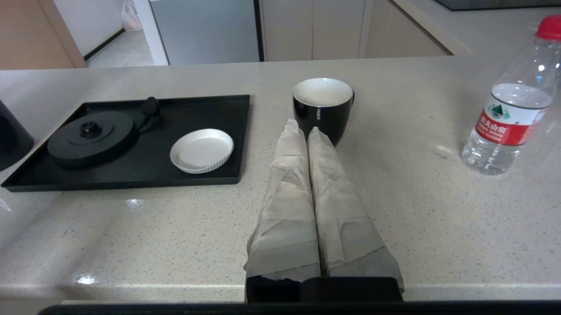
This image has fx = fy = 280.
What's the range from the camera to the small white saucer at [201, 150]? around 17.5 inches
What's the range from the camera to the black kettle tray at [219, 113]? around 20.8 inches
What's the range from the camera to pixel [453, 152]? around 17.3 inches
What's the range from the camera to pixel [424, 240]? around 13.2 inches
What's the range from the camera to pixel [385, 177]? around 16.0 inches
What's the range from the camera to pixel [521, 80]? around 12.8 inches
